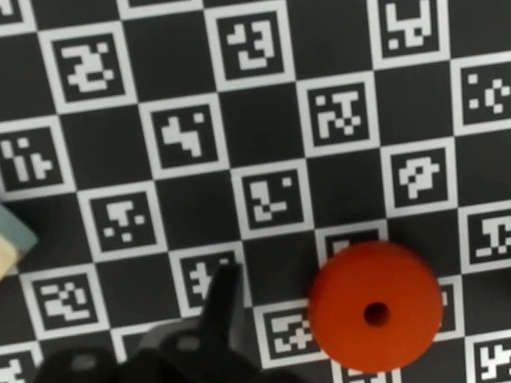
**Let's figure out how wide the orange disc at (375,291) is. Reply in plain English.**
I'd say 36 millimetres.

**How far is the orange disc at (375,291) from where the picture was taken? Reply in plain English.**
155 millimetres from the camera.

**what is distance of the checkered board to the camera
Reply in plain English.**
148 millimetres from the camera.

